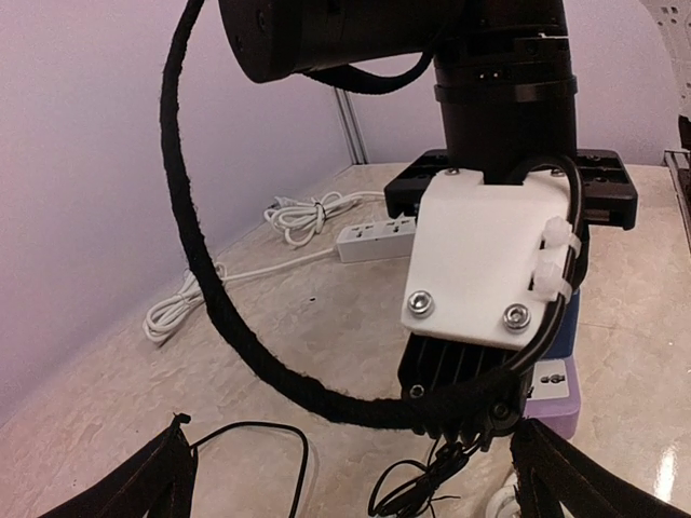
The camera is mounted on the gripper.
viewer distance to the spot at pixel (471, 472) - 215 millimeters.
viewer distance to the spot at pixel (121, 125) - 531 millimeters.
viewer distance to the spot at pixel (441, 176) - 132 millimeters.
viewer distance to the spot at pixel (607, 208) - 107 millimeters.
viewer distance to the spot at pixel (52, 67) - 419 millimeters.
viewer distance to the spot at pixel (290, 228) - 585 millimeters.
